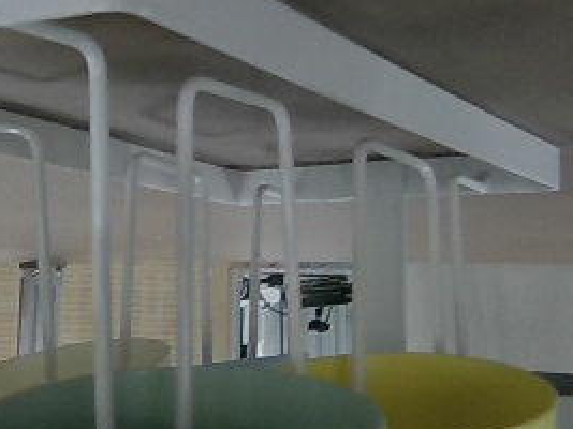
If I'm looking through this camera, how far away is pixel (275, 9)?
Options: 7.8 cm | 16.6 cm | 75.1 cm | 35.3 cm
16.6 cm
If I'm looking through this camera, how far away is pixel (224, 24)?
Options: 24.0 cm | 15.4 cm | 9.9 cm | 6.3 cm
15.4 cm
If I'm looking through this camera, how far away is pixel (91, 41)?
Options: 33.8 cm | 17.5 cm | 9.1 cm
17.5 cm
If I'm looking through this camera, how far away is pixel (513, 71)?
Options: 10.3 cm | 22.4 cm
22.4 cm
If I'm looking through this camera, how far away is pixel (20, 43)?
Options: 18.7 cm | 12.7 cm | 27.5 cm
18.7 cm
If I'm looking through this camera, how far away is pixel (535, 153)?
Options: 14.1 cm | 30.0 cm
30.0 cm
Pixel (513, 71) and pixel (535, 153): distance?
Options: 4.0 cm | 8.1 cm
8.1 cm
